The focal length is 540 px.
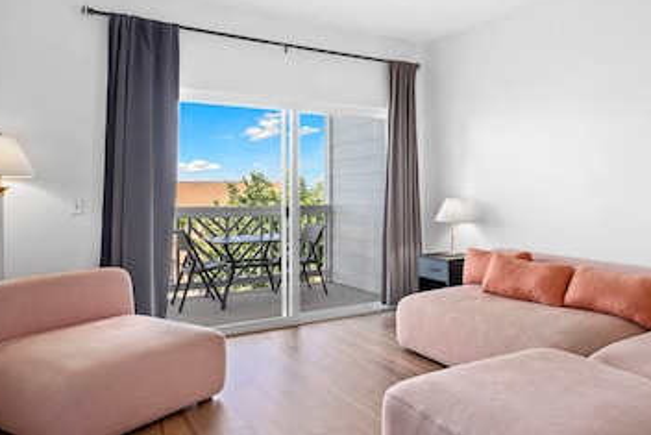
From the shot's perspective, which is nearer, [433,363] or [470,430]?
[470,430]

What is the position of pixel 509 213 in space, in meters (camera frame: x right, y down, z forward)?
(1.64, -0.03, 4.52)

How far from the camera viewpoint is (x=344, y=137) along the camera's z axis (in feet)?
17.7

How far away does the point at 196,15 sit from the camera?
4490 millimetres

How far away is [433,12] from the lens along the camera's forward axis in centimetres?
450

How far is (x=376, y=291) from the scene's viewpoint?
556 cm

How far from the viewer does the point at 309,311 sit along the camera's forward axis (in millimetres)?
5189

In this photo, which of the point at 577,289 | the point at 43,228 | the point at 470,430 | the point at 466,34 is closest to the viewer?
the point at 470,430

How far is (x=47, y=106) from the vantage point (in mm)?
4075

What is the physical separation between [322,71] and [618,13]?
2599 millimetres

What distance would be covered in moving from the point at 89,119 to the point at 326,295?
2627mm

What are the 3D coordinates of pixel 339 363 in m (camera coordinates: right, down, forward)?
(0.13, 1.03, 3.83)

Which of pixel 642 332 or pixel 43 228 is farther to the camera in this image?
pixel 43 228

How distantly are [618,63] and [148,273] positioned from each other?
3.74 m

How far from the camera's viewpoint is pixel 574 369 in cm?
216

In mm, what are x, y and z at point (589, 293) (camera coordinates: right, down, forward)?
(1716, 494, 3240)

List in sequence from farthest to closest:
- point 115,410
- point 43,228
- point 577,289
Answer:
point 43,228 > point 577,289 > point 115,410

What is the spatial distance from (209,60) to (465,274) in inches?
108

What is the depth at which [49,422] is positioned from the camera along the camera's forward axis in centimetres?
270

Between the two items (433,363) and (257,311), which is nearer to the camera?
(433,363)

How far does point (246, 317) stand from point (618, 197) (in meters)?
3.31

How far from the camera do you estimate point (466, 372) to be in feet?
7.25

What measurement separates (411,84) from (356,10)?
111 centimetres
